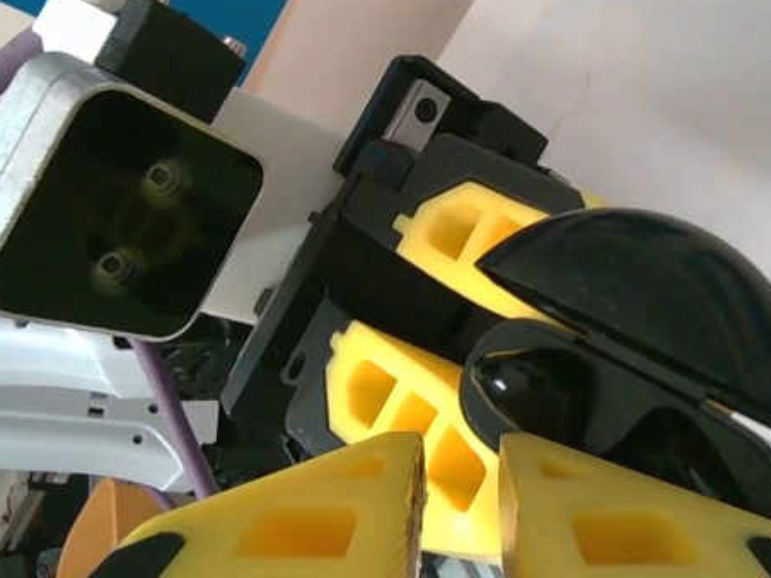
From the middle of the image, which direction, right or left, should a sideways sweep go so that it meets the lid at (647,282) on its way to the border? Right
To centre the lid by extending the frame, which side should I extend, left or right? Right
